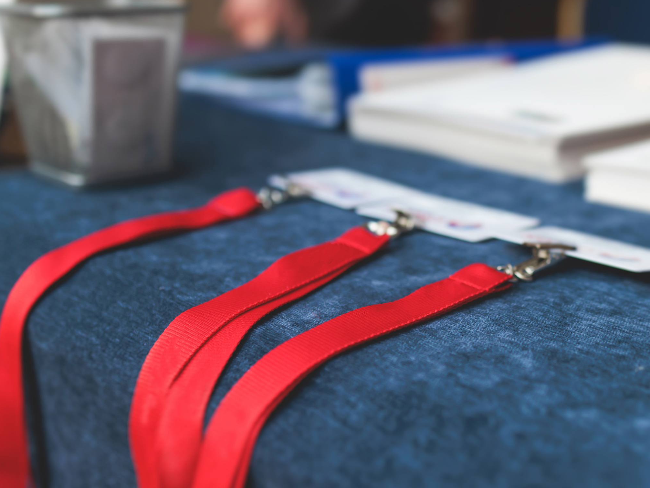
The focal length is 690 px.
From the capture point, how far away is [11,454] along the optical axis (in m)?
0.42

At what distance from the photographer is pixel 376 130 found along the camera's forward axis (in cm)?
80

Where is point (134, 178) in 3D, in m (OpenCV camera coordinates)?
(-0.17, -0.06, 0.64)

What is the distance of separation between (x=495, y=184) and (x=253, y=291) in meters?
0.34

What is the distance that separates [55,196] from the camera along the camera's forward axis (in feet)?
1.94

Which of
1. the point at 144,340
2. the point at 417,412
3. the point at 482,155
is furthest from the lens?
the point at 482,155

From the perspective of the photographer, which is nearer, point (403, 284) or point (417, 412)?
point (417, 412)

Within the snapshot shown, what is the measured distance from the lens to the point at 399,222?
494 mm

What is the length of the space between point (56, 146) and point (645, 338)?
0.49 m

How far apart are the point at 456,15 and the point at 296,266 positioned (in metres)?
3.42

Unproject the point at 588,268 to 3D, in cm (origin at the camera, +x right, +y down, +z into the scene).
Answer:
(17, 2, 43)

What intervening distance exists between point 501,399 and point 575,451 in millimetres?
42

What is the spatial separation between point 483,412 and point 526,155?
427 mm

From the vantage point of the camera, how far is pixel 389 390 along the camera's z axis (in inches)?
11.6

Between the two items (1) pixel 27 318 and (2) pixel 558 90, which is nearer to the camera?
(1) pixel 27 318

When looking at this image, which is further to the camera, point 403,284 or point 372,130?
point 372,130

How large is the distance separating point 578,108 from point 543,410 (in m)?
0.48

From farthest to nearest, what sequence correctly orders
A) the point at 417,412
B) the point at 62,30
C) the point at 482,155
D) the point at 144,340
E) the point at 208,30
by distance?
the point at 208,30 → the point at 482,155 → the point at 62,30 → the point at 144,340 → the point at 417,412

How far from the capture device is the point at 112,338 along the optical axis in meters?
0.37

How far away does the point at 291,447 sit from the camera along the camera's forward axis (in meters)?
0.27

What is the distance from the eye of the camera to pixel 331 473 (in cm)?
26

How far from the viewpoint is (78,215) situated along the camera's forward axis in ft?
1.77

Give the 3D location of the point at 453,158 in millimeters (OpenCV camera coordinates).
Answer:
(136, -90, 731)
